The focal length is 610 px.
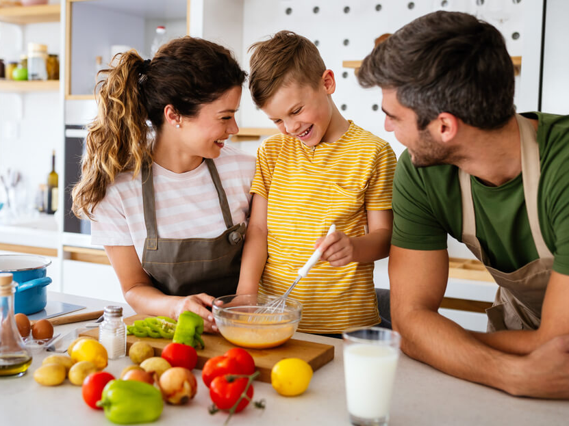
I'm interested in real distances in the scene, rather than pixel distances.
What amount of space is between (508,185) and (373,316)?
609 mm

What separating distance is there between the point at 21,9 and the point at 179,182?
107 inches

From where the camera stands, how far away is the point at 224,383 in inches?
37.7

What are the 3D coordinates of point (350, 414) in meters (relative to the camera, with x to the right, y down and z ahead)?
(0.10, 0.31, 0.94)

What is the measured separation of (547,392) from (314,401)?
41 cm

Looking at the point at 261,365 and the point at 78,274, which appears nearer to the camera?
the point at 261,365

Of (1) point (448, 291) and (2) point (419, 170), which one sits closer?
(2) point (419, 170)

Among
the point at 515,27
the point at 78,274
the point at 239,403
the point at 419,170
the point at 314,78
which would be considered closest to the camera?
the point at 239,403

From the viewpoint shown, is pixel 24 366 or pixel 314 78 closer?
pixel 24 366

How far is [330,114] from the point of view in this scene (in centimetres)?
172

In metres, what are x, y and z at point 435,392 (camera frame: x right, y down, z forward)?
(0.27, 0.32, 1.08)

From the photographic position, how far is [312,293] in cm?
170

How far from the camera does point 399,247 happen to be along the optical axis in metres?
1.44

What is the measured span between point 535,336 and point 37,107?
3.89 metres

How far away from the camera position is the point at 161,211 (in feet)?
5.67

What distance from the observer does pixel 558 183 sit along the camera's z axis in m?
1.17

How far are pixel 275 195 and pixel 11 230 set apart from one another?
8.11 ft

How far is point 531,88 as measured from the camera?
228 centimetres

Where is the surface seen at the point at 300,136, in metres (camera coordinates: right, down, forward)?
(0.04, -0.21, 1.67)

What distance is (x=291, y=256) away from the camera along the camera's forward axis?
1.71 meters

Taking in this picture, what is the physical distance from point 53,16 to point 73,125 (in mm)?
963

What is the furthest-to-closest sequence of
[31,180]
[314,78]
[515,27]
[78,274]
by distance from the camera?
1. [31,180]
2. [78,274]
3. [515,27]
4. [314,78]

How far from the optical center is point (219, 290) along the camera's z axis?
1768 millimetres
